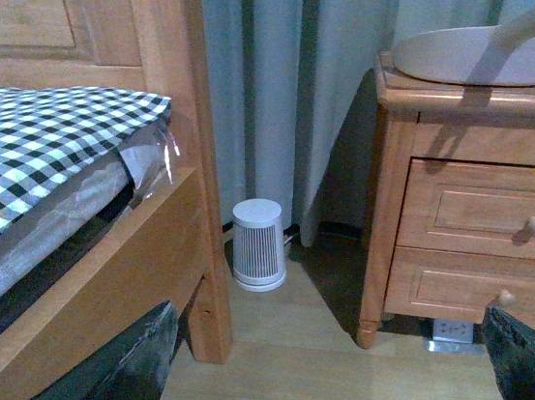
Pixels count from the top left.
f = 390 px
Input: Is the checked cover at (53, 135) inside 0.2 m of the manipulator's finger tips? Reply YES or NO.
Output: NO
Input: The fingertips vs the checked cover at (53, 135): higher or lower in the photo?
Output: lower
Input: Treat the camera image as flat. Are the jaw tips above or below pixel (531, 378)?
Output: above
